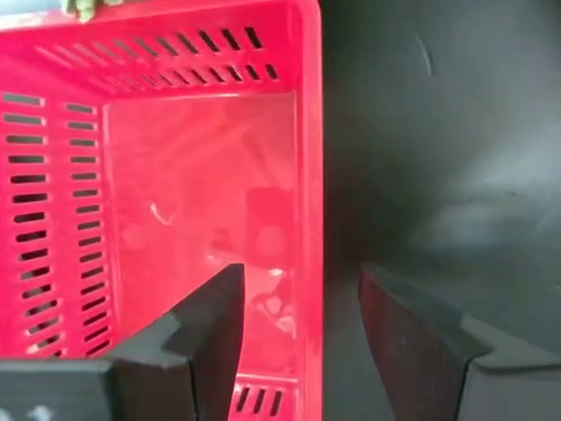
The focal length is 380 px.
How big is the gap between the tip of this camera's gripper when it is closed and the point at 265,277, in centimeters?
5.4

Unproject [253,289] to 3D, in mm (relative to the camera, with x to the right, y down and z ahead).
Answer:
(-12, 34, 163)

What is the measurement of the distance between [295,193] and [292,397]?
0.088 m

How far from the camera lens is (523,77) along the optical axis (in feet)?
0.440

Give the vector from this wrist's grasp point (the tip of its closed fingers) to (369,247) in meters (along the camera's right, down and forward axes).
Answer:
(0.029, -0.005, 0.042)

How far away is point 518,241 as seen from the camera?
5.55 inches

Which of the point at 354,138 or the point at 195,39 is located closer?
the point at 195,39

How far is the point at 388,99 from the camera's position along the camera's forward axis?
143 millimetres

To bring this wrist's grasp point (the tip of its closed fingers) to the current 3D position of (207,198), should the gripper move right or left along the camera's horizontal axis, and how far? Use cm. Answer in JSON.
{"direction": "left", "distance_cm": 3.8}

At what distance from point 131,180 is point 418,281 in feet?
0.424

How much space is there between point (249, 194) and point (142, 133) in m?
0.055

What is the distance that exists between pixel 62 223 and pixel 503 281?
0.174 meters

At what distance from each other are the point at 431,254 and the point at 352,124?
2.30 inches

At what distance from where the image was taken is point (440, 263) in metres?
0.146

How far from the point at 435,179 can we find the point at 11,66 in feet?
0.514

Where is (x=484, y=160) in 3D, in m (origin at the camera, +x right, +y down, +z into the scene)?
(0.074, -0.018, 0.140)

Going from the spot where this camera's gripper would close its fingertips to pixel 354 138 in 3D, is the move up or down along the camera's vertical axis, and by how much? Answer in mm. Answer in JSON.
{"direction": "up", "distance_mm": 48}

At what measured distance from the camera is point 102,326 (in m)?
0.169

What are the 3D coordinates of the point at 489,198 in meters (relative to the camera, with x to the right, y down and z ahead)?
(0.077, -0.005, 0.141)

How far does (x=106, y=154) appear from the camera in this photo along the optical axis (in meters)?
0.169

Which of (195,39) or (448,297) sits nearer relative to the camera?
(195,39)

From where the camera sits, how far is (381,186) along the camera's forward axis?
147mm

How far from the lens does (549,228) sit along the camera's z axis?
0.454 ft

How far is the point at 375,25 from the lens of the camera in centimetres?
14.0
